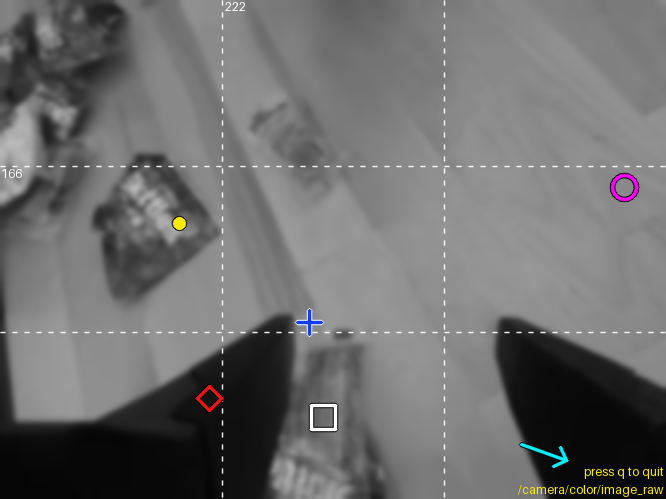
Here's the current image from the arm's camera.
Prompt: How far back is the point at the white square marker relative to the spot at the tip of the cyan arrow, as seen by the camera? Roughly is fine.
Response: 0.12 m.

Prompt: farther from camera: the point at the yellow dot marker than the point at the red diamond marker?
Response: Yes.

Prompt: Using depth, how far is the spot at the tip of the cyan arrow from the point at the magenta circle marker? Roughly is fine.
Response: 0.17 m.

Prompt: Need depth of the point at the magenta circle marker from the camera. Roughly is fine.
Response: 0.20 m.

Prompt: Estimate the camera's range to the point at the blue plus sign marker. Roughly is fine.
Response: 0.23 m.

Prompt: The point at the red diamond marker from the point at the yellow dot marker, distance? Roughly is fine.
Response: 0.21 m.

